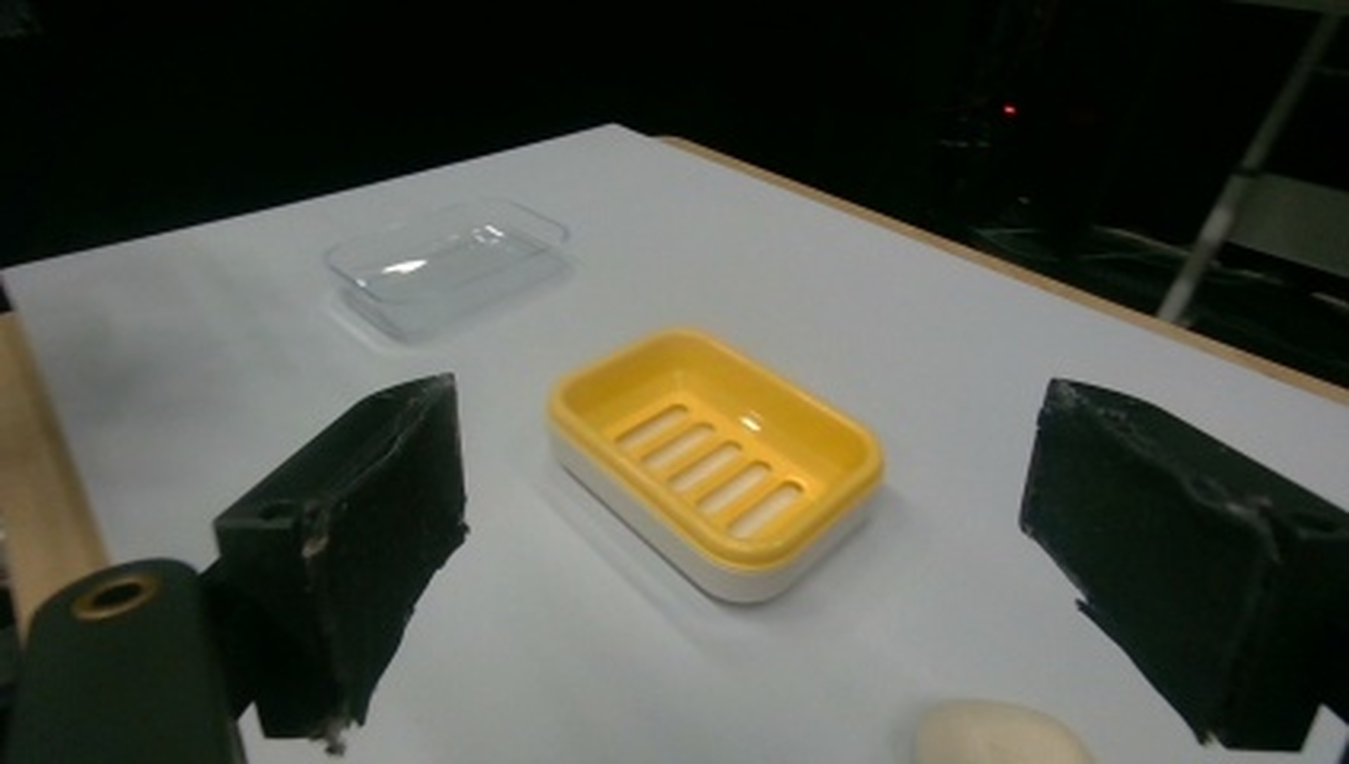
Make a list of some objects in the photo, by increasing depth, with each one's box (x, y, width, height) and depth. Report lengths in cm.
yellow soap dish: [547, 328, 337, 274], 30.3 cm
clear plastic tray: [325, 201, 245, 143], 45.0 cm

